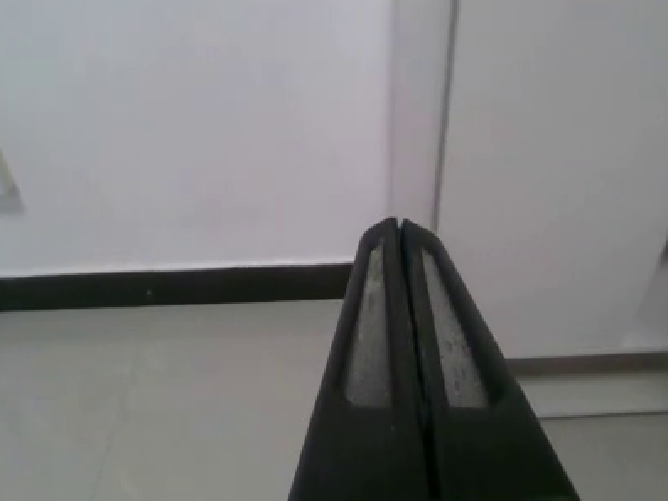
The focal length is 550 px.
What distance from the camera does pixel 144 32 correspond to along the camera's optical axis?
0.61 meters

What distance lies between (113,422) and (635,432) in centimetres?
65.5

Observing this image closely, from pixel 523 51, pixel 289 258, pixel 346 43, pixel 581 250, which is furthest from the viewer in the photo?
pixel 289 258

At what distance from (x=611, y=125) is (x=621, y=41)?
0.07 m

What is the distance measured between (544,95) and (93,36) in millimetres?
483

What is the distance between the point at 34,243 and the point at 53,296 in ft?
0.27

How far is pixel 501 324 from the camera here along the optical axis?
55.9 cm

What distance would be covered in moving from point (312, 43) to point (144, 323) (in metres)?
0.45

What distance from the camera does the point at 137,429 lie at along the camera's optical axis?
2.224ft

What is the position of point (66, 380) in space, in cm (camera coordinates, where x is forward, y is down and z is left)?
(73.0, 17.2, 35.3)

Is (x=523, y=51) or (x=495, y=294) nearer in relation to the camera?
(x=523, y=51)

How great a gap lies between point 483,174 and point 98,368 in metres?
0.57

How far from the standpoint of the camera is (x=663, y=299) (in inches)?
25.67

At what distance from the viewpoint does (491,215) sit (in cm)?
47.2

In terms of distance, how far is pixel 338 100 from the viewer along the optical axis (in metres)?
0.66

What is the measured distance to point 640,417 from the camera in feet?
2.26

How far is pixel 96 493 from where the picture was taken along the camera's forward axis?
0.62m

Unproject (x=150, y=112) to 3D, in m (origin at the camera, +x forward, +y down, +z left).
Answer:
(0.662, -0.164, 0.218)

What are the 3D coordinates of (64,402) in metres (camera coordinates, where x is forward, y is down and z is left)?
(0.707, 0.195, 0.345)

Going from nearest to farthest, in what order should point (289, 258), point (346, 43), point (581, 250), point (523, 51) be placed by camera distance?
point (523, 51), point (581, 250), point (346, 43), point (289, 258)

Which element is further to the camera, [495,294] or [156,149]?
[156,149]

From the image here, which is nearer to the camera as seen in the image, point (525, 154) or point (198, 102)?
point (525, 154)

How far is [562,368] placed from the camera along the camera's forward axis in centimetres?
69.0
